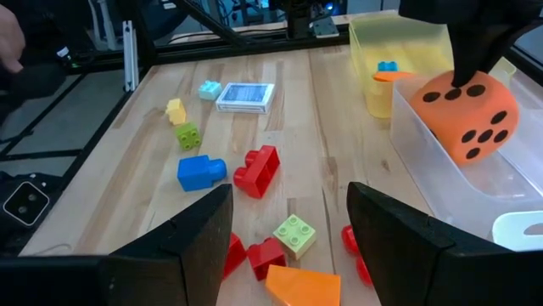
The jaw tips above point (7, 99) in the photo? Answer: no
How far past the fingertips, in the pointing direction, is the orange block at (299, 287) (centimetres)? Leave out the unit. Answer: 7.9
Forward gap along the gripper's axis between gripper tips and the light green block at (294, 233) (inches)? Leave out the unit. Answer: 5.4
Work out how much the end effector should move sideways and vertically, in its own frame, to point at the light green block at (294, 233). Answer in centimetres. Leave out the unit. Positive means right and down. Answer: [+1.5, +12.0]
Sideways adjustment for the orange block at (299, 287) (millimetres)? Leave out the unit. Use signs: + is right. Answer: +14
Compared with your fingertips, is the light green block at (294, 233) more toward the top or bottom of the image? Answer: bottom
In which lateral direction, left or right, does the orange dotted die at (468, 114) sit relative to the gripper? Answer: right
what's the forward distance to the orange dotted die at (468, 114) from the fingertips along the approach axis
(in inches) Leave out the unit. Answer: 7.2
